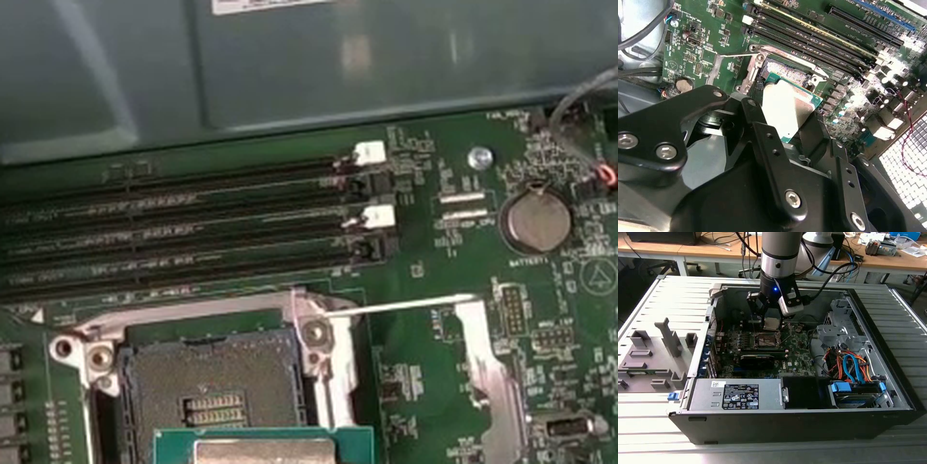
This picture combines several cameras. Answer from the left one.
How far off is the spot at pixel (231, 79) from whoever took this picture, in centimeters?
20.3 centimeters

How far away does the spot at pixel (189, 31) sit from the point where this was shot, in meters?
0.164 meters

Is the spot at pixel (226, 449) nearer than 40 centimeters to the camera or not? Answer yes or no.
yes

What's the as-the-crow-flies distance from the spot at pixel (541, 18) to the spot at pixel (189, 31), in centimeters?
8.6 centimeters

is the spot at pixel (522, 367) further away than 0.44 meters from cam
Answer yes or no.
no

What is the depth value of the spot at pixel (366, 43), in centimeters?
19.2 centimeters

